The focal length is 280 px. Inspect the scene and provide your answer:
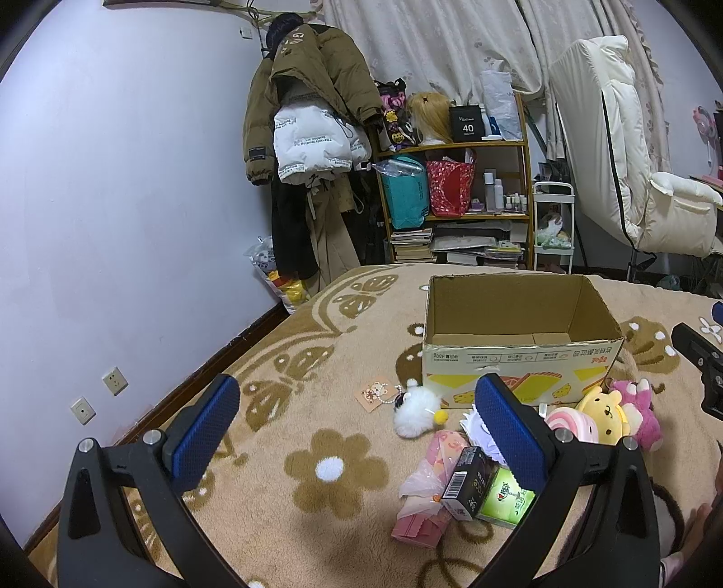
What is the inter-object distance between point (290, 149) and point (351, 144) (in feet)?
0.855

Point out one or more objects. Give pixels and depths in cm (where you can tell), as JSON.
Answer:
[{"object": "pink roll", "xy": [572, 423], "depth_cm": 18.4}, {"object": "box", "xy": [520, 339]}, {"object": "green pack", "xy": [504, 495], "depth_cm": 16.8}, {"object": "pink bear", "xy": [637, 414]}, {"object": "blanket", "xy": [280, 358], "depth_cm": 47.9}, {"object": "black pack", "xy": [468, 482], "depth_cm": 18.7}]

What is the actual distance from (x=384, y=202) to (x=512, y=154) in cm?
69.8

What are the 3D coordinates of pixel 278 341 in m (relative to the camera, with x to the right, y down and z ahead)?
(-0.155, 0.090, 0.529)

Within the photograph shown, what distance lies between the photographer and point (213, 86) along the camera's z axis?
93.3 cm

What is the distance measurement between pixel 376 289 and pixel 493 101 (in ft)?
3.186

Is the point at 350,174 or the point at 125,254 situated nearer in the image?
the point at 125,254

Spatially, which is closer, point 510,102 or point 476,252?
point 510,102

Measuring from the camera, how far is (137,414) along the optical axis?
81.1cm

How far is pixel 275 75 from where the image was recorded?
2.358ft

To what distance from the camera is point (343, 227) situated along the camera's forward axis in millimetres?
1283

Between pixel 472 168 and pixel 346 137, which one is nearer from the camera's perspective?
pixel 346 137

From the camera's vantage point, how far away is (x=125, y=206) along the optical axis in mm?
756

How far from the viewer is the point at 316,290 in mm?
1363

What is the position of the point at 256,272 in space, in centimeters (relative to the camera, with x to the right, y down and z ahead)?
(-50.5, -11.2, 133.6)

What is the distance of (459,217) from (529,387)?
3.338 feet

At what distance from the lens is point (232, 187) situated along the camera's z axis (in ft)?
3.793

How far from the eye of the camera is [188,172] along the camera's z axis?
37.79 inches
